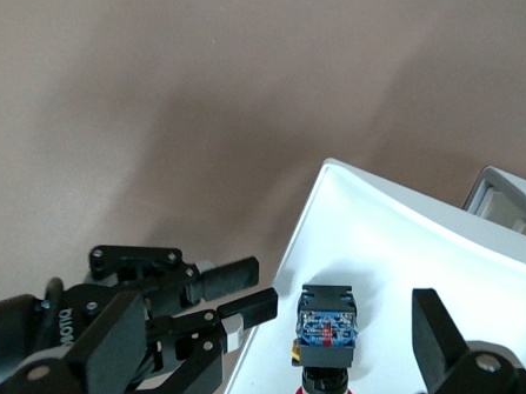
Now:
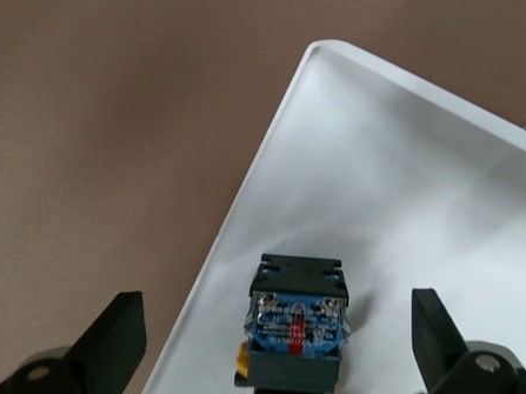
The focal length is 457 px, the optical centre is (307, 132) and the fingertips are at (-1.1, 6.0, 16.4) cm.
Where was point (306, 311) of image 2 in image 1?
[332, 321]
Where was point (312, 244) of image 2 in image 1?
[333, 275]
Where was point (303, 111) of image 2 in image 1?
[322, 200]
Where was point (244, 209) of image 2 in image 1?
[289, 260]
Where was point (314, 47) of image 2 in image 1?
[327, 166]
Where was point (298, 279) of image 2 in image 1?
[325, 301]
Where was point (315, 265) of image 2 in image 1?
[335, 290]
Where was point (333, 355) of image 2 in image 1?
[349, 345]
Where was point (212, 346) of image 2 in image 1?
[274, 342]
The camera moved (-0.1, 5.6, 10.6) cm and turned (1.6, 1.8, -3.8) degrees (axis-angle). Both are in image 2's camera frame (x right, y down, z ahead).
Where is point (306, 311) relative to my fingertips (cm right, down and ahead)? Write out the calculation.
Match in image 1: (332, 321)
Lens distortion: small
Corrected for the turn = (332, 321) rotated by (-1.6, -1.8, 3.8) degrees = (305, 337)
Disparity in y = 337 − 311 = 26 px
Pixels from centre = 337 − 132 = 205 px
Depth = (focal length × move down − pixels from centre × move ahead) ÷ disparity = (457 × 5.6 − 205 × 10.6) ÷ 26 = (2559.2 − 2173) ÷ 26 = 386.2 ÷ 26 = 14.9 cm
Right of the camera = (x − centre x) × depth ÷ focal length = (306 − 307) × 14.9 ÷ 457 = 0.0 cm
Down from the camera = (y − centre y) × depth ÷ focal length = (311 − 132) × 14.9 ÷ 457 = 5.8 cm
Offset = (right, down, depth) − fingertips = (0.0, 5.8, 14.9) − (-1.1, 6.0, 16.4) = (1.1, -0.2, -1.5) cm
Between the fingers? yes
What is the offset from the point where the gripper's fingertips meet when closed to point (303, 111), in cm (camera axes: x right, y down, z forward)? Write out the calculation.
Match in image 1: (322, 200)
Lens distortion: small
Corrected for the turn = (322, 200) rotated by (-1.6, -1.8, 3.8) degrees = (303, 213)
Disparity in y = 213 − 111 = 102 px
Pixels from centre = 213 − 132 = 81 px
Depth = (focal length × move down − pixels from centre × move ahead) ÷ disparity = (457 × 5.6 − 81 × 10.6) ÷ 102 = (2559.2 − 858.6) ÷ 102 = 1700.6 ÷ 102 = 16.7 cm
Right of the camera = (x − centre x) × depth ÷ focal length = (303 − 307) × 16.7 ÷ 457 = -0.1 cm
Down from the camera = (y − centre y) × depth ÷ focal length = (111 − 132) × 16.7 ÷ 457 = -0.8 cm
Offset = (right, down, depth) − fingertips = (-0.1, -0.8, 16.7) − (-1.1, 6.0, 16.4) = (1.0, -6.8, 0.3) cm
Between the fingers? no
